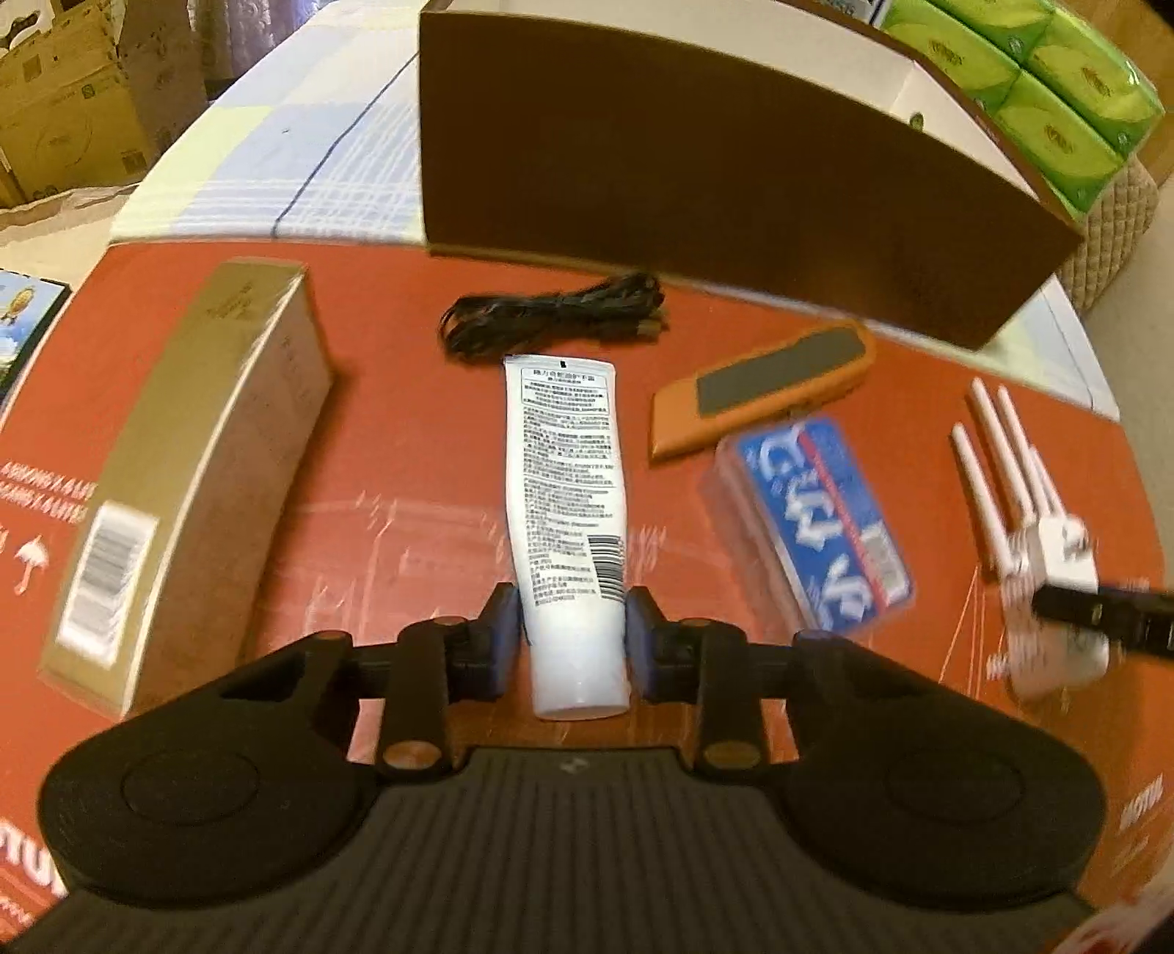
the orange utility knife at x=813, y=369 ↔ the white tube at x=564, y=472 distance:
13 centimetres.
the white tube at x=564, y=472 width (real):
3 centimetres.
